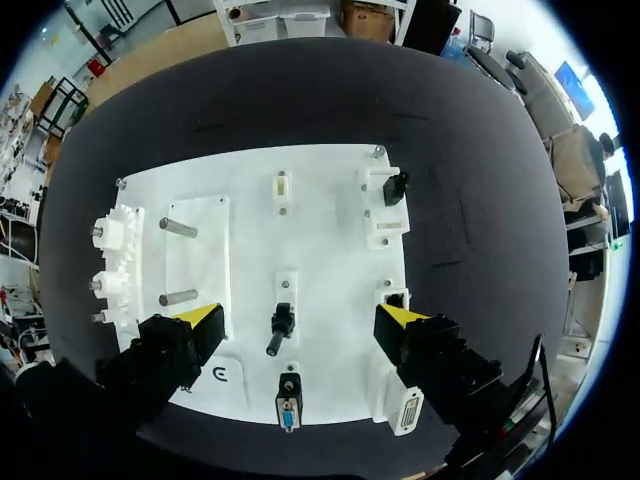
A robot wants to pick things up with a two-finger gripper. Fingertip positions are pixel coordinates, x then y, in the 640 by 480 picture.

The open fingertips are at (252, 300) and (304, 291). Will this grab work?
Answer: No

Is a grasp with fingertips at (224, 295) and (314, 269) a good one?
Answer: No

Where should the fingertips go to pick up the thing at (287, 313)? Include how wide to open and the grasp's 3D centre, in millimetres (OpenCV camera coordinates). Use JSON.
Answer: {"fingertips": [[256, 324], [309, 318]], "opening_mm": 33, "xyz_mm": [-16, 55, 123]}

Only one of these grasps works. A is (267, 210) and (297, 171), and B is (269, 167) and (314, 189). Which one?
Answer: A

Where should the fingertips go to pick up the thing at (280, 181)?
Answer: [[261, 189], [305, 189]]

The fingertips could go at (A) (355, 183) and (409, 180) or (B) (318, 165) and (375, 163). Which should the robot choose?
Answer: A

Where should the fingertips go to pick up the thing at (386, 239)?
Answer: [[361, 222], [399, 166]]

